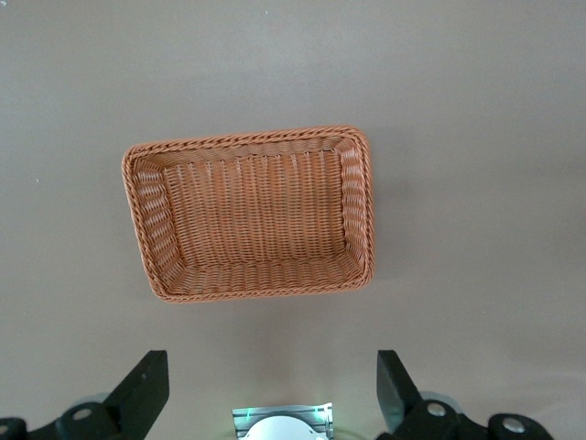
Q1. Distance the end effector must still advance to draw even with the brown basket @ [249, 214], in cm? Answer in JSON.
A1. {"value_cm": 40.6}

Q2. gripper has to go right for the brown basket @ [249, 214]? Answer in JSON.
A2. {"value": false}

